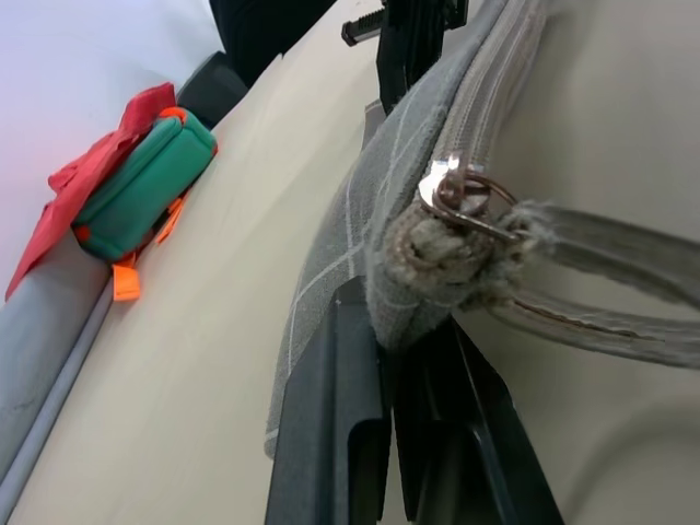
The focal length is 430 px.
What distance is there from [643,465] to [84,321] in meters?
0.608

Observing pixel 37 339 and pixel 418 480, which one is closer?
pixel 418 480

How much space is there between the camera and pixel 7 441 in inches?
16.15

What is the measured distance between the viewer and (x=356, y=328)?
68 mm

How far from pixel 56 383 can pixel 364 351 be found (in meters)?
0.569

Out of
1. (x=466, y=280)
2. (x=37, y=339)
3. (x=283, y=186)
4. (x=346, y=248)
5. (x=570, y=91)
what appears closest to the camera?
(x=466, y=280)

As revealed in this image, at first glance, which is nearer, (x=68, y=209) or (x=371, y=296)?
(x=371, y=296)

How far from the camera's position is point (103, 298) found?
577 mm

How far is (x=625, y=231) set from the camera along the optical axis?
0.204 ft

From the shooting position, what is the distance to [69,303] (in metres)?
0.521

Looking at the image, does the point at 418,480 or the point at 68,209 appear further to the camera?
the point at 68,209

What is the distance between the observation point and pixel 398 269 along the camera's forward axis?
2.37 inches

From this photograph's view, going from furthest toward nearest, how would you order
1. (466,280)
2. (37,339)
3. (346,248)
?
1. (37,339)
2. (346,248)
3. (466,280)

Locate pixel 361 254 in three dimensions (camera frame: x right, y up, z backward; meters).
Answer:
(0.003, 0.002, -0.106)

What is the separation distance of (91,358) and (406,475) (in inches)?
22.02

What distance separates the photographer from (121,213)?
0.574 metres

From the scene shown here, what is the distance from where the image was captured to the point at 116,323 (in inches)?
20.57

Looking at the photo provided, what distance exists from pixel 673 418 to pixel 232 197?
0.418 metres

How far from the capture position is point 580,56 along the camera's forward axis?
0.579 feet

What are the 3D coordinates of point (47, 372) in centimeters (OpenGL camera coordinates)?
(-34.3, -12.4, -48.1)

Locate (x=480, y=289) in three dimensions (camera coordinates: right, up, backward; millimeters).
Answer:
(19, -4, -63)

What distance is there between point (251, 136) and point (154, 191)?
164 millimetres

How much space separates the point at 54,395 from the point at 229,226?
0.308m
